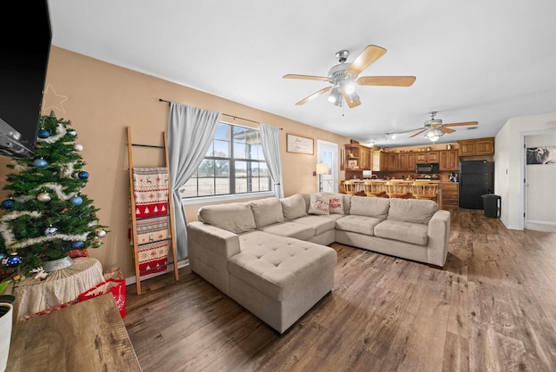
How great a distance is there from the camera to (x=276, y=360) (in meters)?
1.48

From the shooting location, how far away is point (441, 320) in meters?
1.84

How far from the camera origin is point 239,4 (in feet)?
5.10

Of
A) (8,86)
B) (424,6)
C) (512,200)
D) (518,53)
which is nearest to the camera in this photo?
(8,86)

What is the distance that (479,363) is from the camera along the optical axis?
1.44 metres

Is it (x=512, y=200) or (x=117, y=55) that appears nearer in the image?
(x=117, y=55)

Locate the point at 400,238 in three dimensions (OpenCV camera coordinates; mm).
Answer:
(1783, 768, 3079)

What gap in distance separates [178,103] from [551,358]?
4269 millimetres

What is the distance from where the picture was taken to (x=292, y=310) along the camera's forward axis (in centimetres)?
177

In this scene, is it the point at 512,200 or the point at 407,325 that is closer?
the point at 407,325

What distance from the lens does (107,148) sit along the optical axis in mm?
2370

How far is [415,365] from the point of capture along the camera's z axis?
4.71 feet

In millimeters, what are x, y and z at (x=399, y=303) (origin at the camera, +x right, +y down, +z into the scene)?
(1194, 1160, 2085)

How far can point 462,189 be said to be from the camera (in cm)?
712

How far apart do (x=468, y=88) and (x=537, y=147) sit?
13.5 feet

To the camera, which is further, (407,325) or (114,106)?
(114,106)

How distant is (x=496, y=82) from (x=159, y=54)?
14.1 ft

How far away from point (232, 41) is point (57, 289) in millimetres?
2509

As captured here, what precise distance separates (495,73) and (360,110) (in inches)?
74.3

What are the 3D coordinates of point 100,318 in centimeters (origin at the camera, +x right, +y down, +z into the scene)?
(-72, 54, 86)

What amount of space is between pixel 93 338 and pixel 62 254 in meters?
1.50

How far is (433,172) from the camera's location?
8.16 metres

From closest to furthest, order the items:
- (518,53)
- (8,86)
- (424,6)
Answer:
(8,86) → (424,6) → (518,53)
